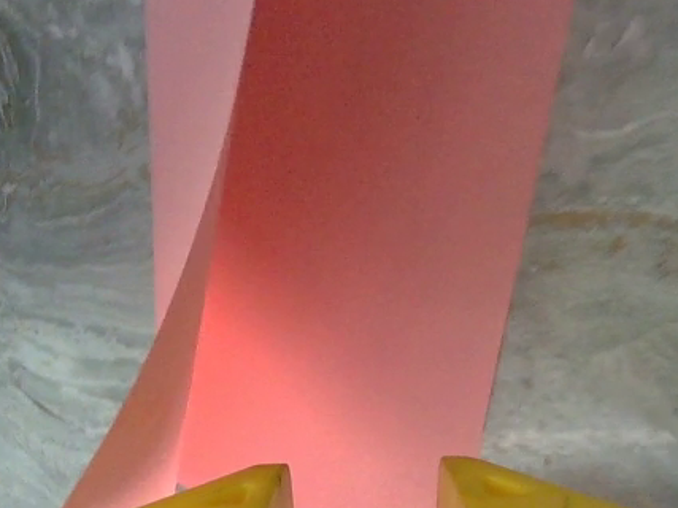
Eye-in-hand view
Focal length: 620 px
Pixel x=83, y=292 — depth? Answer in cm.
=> 20.2cm
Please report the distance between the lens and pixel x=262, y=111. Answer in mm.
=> 134mm
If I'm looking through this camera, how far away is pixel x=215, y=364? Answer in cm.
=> 16.8cm
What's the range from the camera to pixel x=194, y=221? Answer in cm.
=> 15.9cm
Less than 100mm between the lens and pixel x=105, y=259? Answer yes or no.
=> no
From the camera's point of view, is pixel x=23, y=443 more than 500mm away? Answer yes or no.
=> no
